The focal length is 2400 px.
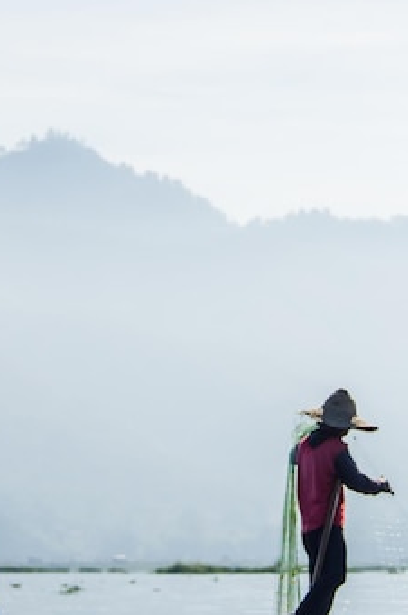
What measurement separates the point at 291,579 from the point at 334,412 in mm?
2646

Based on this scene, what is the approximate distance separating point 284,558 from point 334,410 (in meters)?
2.44

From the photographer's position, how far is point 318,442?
2388 centimetres

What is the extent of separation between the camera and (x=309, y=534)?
23.8 m

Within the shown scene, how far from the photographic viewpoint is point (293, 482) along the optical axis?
25273 mm

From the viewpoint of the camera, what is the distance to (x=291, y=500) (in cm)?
2508

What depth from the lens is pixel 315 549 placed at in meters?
23.9

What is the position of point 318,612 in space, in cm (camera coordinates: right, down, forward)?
(113, 300, 2360)

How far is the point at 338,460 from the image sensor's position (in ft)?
77.2

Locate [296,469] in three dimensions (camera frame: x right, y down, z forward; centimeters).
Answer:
(95, 166, 2451)

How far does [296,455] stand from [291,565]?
1.92m

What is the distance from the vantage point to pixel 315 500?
77.9 ft

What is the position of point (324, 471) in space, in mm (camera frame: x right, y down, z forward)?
(1188, 1626, 23757)

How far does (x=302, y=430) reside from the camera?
25259 millimetres

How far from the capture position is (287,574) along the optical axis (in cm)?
2600
